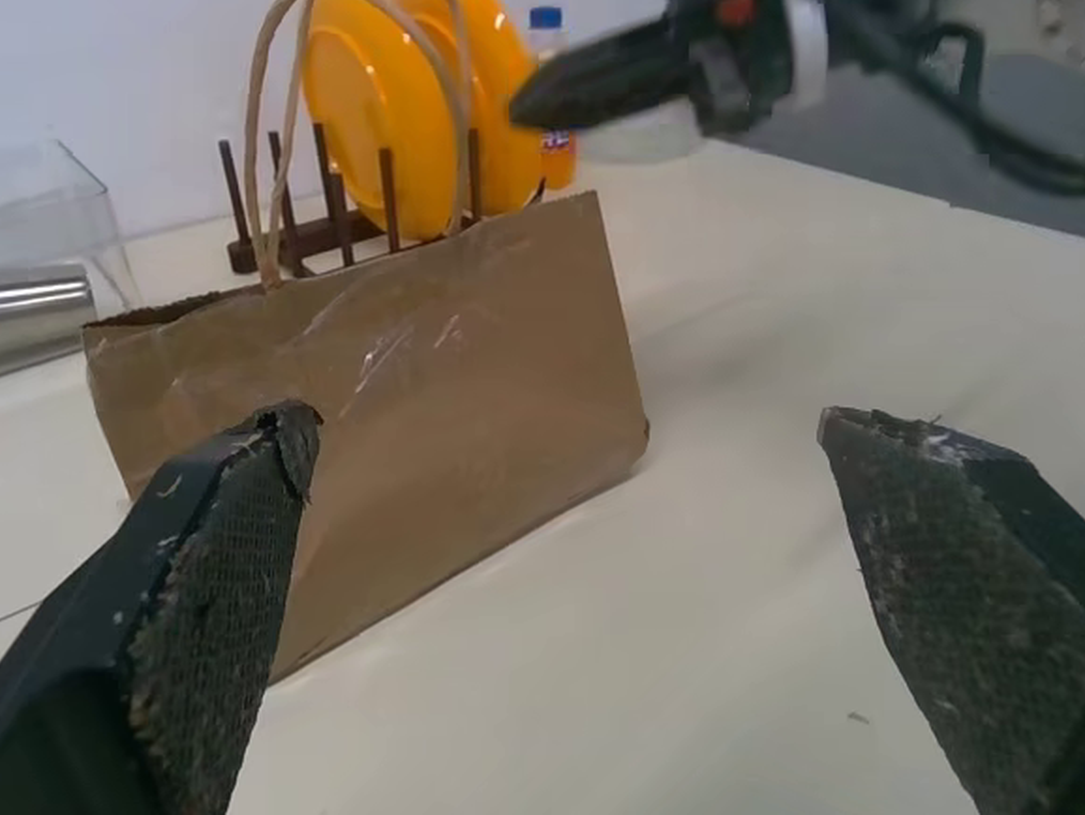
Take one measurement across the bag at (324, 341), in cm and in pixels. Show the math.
Physical size ≈ 18.4 cm
Opposite edges: (117, 463), (570, 197)
Apparent size = √((570 - 117)² + (463 - 197)²) = 525 px
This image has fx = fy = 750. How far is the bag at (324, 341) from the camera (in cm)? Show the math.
Depth = focal length · physical size / apparent size = 750 · 18.4 / 525 = 26.3 cm
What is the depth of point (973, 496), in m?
0.070
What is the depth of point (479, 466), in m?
0.294
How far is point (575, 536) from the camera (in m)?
0.315
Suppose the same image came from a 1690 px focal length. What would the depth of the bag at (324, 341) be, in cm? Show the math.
Depth = focal length · physical size / apparent size = 1690 · 18.4 / 525 = 59.2 cm
